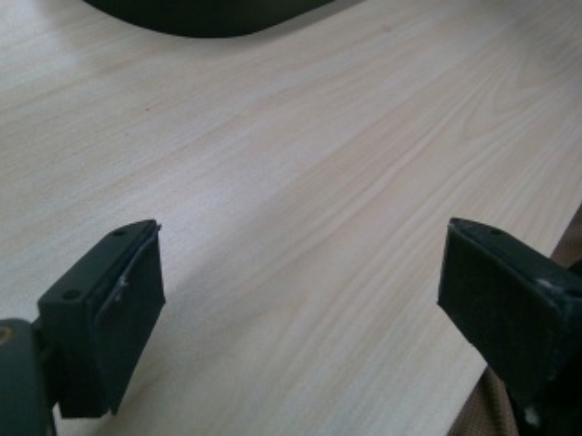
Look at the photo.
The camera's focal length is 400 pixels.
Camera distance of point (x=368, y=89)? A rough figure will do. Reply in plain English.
Approximately 211 mm.
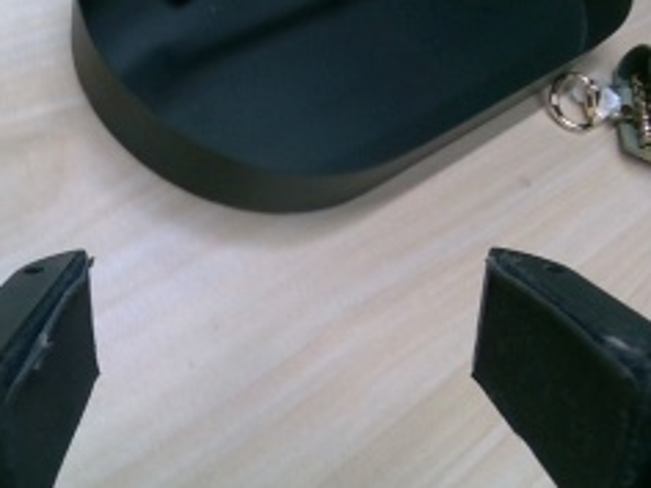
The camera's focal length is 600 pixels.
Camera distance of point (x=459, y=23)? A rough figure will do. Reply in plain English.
Approximately 308 mm.
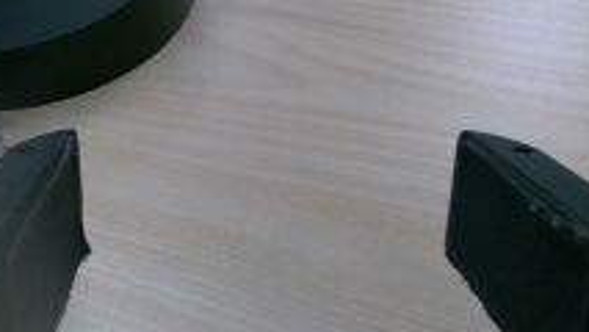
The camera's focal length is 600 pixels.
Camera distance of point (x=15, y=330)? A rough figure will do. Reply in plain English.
Approximately 69 mm.
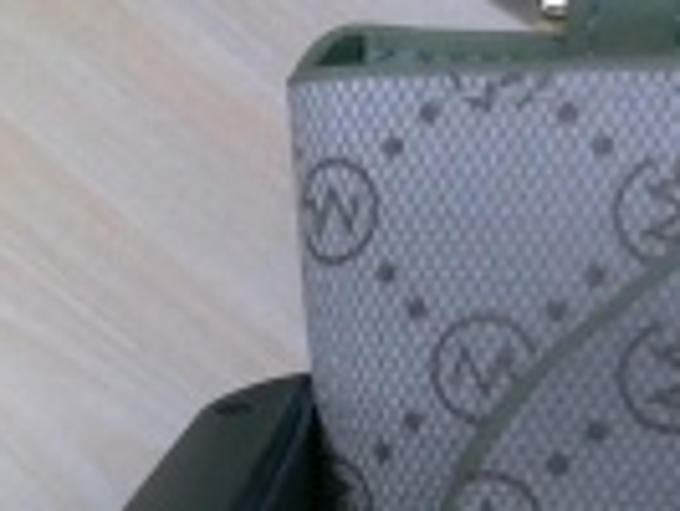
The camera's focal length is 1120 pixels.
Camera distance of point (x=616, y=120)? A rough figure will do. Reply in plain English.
Approximately 71 mm.
